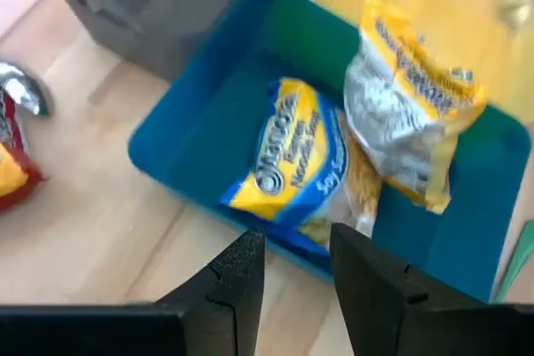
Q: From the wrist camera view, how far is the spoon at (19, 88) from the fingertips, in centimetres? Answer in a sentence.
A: I'd put it at 27 centimetres.
